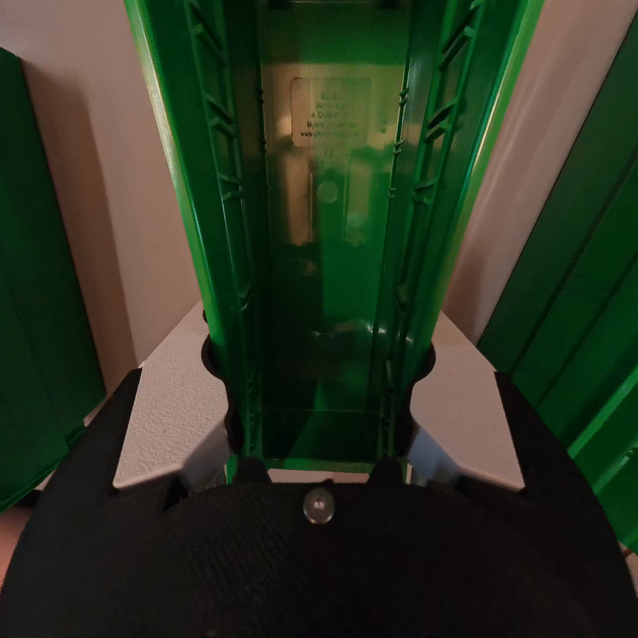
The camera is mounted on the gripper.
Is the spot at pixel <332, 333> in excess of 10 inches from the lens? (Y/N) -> N
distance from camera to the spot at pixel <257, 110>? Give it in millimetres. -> 136 millimetres
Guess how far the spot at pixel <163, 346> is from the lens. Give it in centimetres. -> 9.4 centimetres
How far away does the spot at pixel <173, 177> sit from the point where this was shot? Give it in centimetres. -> 7.8 centimetres
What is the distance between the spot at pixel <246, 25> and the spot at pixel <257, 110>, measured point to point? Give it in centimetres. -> 3.0 centimetres
